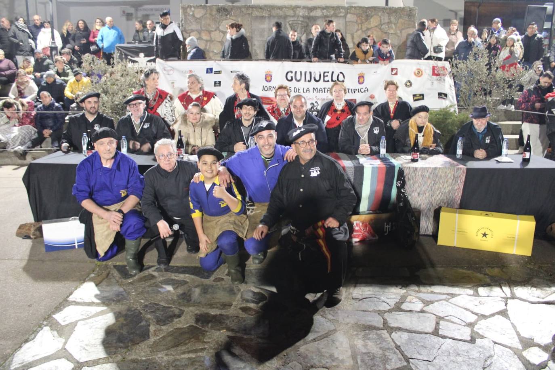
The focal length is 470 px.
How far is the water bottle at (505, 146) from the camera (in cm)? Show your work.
Edge pixels: (505, 138), (504, 157)
Physical span ~ 23.2 cm
Apparent span = sqrt((505 - 504)**2 + (157 - 138)**2) = 19 px
Distance from the camera = focal length * physical span / apparent span = 470 * 23.2 / 19 = 573.9 cm
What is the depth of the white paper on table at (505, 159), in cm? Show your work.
Edge pixels: (494, 159), (513, 160)
Physical span ~ 23.1 cm
Apparent span = sqrt((513 - 494)**2 + (160 - 159)**2) = 19 px
Distance from the camera = focal length * physical span / apparent span = 470 * 23.1 / 19 = 571.4 cm
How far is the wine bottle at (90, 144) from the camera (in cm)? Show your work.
Edge pixels: (91, 130), (89, 154)
Physical span ~ 31.9 cm
Apparent span = sqrt((91 - 89)**2 + (154 - 130)**2) = 24 px
Distance from the camera = focal length * physical span / apparent span = 470 * 31.9 / 24 = 624.7 cm
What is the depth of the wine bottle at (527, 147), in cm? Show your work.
Edge pixels: (529, 134), (525, 162)
Physical span ~ 34.3 cm
Apparent span = sqrt((529 - 525)**2 + (162 - 134)**2) = 28 px
Distance from the camera = focal length * physical span / apparent span = 470 * 34.3 / 28 = 575.7 cm
